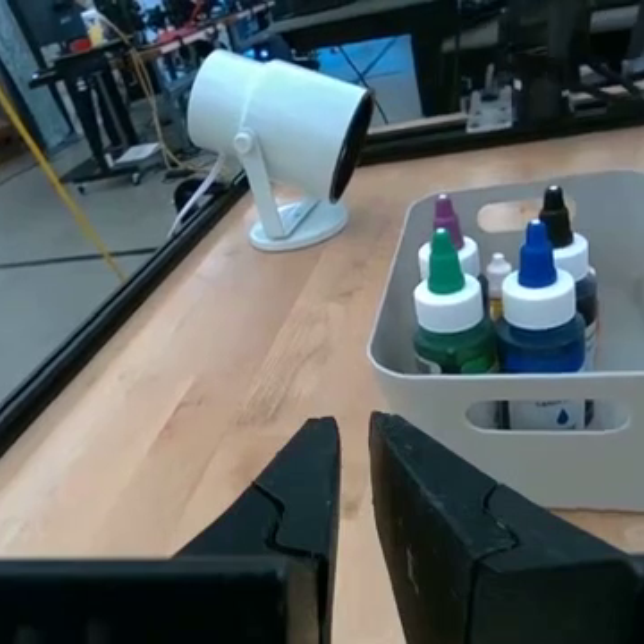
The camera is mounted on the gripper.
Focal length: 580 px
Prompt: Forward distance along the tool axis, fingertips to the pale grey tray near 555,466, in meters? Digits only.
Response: 0.110

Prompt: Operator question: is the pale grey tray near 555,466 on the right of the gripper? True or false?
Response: true

